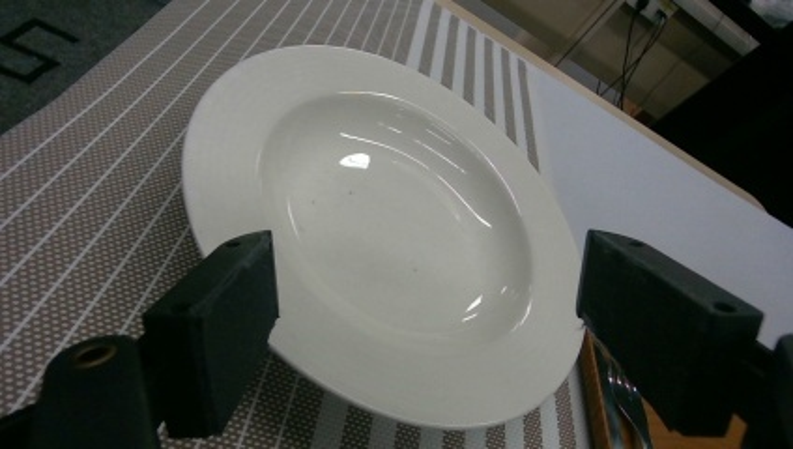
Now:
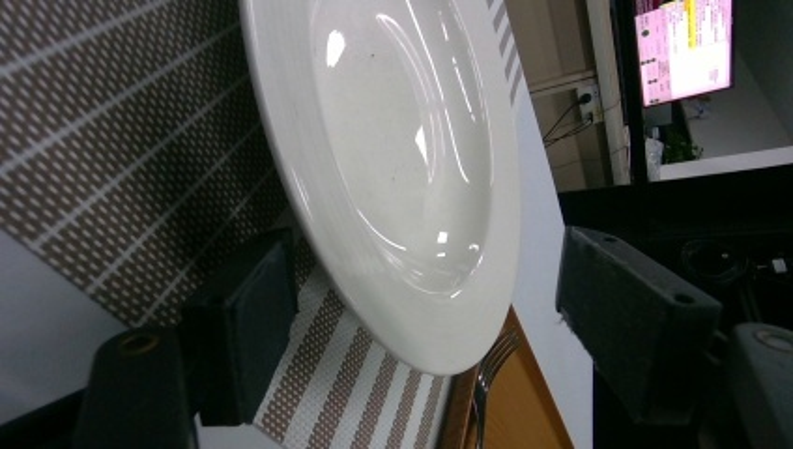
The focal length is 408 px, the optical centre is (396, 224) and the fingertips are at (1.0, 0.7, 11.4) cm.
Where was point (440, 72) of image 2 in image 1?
[414, 153]
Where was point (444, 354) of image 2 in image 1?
[511, 398]
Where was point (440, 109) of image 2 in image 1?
[432, 177]
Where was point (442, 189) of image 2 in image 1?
[469, 247]
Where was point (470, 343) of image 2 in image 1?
[544, 370]
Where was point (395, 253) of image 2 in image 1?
[427, 341]
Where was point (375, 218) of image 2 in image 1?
[400, 319]
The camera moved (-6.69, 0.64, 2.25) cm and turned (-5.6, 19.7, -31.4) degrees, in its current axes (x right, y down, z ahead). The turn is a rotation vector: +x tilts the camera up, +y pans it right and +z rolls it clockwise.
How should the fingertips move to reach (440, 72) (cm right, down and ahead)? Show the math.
Match in image 1: (414, 153)
Lens distortion: small
With the camera's turn undone = (414, 153) rotated by (5.6, -19.7, 31.4) degrees = (324, 92)
Parallax in x = 324 - 440 = -116 px
Pixels from centre = 324 - 396 = -72 px
Depth = (focal length * move right - pixels from centre * move ahead) / parallax = (408 * (-6.69) - (-72) * 2.25) / (-116) = (-2729.52 - (-162)) / (-116) = -2567.52 / (-116) = 22.1 cm
Right of the camera = (x - centre x) * depth / focal length = (440 - 396) * 22.1 / 408 = 2.4 cm
Down from the camera = (y - centre y) * depth / focal length = (72 - 224) * 22.1 / 408 = -8.2 cm
From the fingertips = (right, down, depth) - fingertips = (2.4, -8.2, 22.1) - (1.0, 0.7, 11.4) = (1.4, -8.9, 10.7) cm
Between the fingers? no
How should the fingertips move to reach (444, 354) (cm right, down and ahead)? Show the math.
Match in image 1: (511, 398)
Lens distortion: small
With the camera's turn undone = (511, 398) rotated by (5.6, -19.7, 31.4) degrees = (280, 350)
Parallax in x = 280 - 444 = -164 px
Pixels from centre = 280 - 396 = -116 px
Depth = (focal length * move right - pixels from centre * move ahead) / parallax = (408 * (-6.69) - (-116) * 2.25) / (-164) = (-2729.52 - (-261)) / (-164) = -2468.52 / (-164) = 15.1 cm
Right of the camera = (x - centre x) * depth / focal length = (444 - 396) * 15.1 / 408 = 1.8 cm
Down from the camera = (y - centre y) * depth / focal length = (354 - 224) * 15.1 / 408 = 4.8 cm
From the fingertips = (right, down, depth) - fingertips = (1.8, 4.8, 15.1) - (1.0, 0.7, 11.4) = (0.8, 4.1, 3.7) cm
Between the fingers? no
